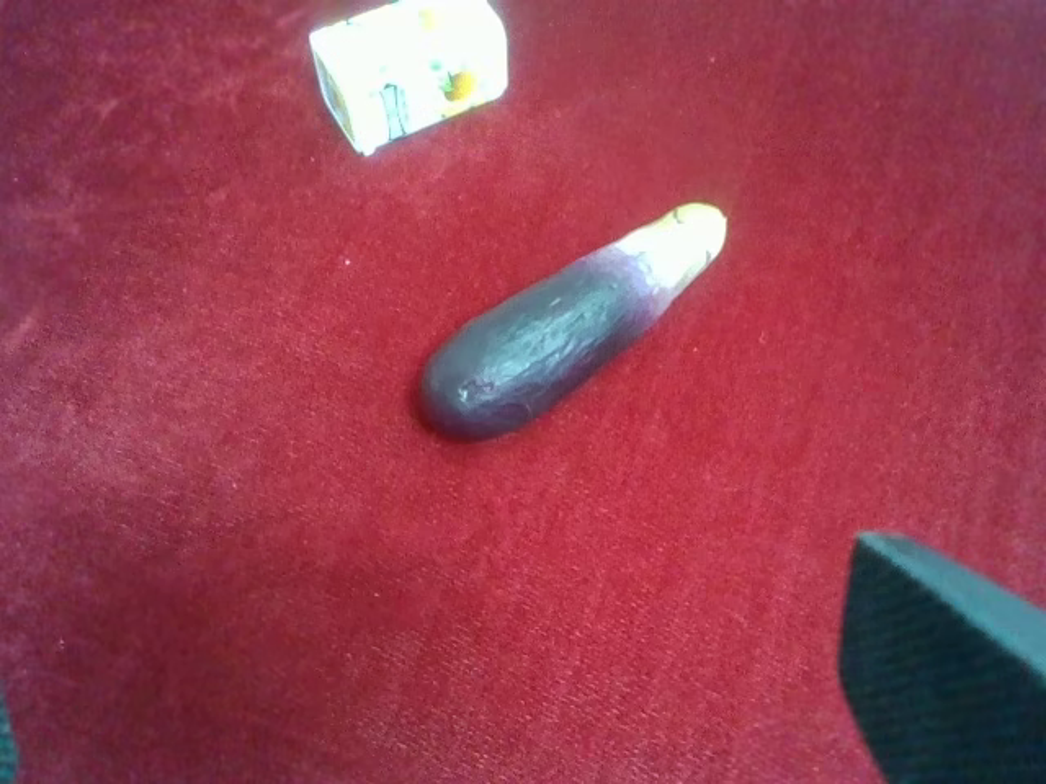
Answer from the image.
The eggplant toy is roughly 3.9 cm across.
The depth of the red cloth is 38.0 cm.
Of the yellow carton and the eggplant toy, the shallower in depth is the eggplant toy.
